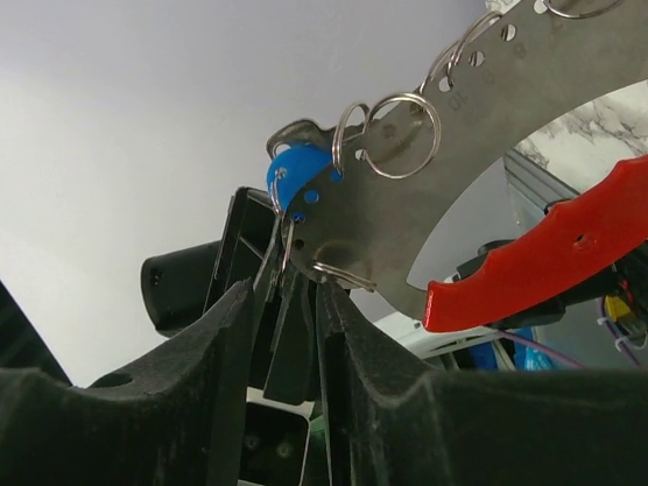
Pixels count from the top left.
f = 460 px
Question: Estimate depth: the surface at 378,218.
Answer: ~5.9 inches.

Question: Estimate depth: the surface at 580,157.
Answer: ~18.9 inches.

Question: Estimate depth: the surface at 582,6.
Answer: ~4.6 inches.

